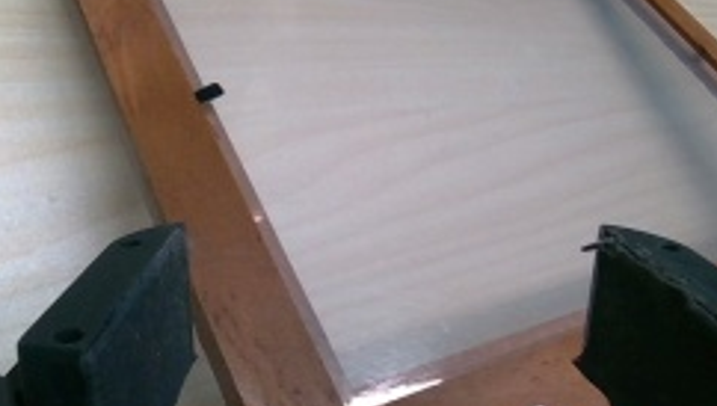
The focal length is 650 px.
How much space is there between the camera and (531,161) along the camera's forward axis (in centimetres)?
23.7

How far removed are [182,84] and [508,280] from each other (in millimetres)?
116

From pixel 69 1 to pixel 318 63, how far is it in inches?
3.00

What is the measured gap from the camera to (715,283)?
0.08 metres

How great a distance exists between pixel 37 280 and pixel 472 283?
0.12 metres

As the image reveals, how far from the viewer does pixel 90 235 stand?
5.92 inches

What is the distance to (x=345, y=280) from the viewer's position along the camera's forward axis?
6.93 inches

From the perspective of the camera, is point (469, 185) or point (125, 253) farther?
point (469, 185)

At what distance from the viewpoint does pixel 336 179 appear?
0.19 m

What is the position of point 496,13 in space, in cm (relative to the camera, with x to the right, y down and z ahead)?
(5.7, -7.9, 27.4)

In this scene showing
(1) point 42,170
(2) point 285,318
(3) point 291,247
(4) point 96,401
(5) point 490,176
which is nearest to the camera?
(4) point 96,401

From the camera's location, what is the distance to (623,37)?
0.31 metres

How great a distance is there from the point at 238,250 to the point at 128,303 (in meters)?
0.05

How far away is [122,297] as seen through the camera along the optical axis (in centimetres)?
7.4

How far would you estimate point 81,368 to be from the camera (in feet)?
0.21

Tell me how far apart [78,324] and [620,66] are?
0.935ft

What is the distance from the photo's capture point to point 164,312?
3.31 inches

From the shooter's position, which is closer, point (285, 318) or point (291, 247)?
point (285, 318)

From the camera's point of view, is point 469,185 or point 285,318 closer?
point 285,318

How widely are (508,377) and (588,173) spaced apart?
0.14 metres

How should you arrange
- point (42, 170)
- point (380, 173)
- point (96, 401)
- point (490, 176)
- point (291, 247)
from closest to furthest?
point (96, 401)
point (42, 170)
point (291, 247)
point (380, 173)
point (490, 176)

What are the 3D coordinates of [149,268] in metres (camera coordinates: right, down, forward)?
(-0.027, 0.008, 0.081)

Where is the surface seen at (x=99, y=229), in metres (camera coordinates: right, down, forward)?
(-0.062, 0.006, 0.152)
